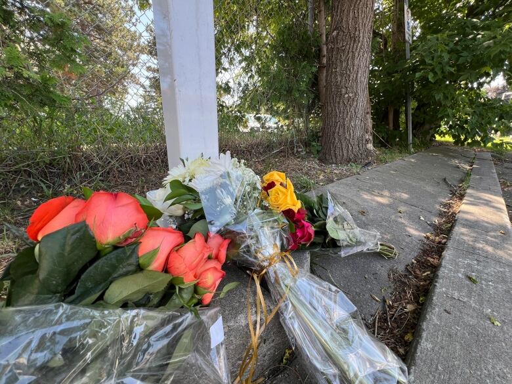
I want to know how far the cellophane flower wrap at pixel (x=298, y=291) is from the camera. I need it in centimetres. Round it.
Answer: Roughly 47 centimetres.
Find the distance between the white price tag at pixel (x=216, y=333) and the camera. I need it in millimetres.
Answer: 374 millimetres.
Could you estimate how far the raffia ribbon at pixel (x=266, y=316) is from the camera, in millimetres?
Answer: Looks like 426 millimetres.
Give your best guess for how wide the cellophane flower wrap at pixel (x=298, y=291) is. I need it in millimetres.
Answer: Around 185 millimetres, I'd say.
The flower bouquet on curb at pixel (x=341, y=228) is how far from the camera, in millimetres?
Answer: Depth: 625 millimetres.
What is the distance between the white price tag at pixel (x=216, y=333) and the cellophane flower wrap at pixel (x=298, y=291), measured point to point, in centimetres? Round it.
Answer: roughly 15 centimetres
